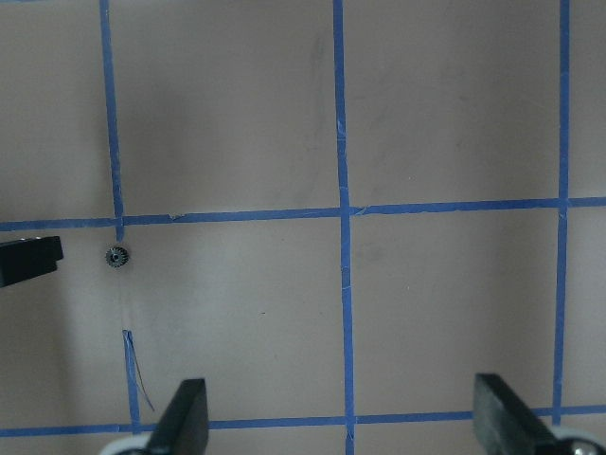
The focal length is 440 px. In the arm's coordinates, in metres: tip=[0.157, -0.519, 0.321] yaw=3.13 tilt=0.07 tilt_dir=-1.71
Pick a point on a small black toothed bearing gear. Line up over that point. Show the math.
Small black toothed bearing gear: at (116, 256)
Going straight down, the gripper lands at: (316, 269)
Error right in the picture ~ -0.219 m
Error up in the picture ~ 0.020 m
Picture right, in the arm's axes = (cos(yaw), sin(yaw)) = (cos(3.13), sin(3.13)) = (-1.000, 0.012)
Picture up, in the arm's axes = (-sin(yaw), cos(yaw)) = (-0.012, -1.000)
Move = error right * picture right + error up * picture up = -0.219 * (-1.000, 0.012) + 0.020 * (-0.012, -1.000) = (0.219, -0.023) m
Target = tip + move = (0.157, -0.519) + (0.219, -0.023) = (0.376, -0.542) m
Distance to move = sqrt(0.219**2 + (-0.023)**2) = 0.220 m
Already lined up (within 0.02 m)? 0.220 >= 0.02, so no
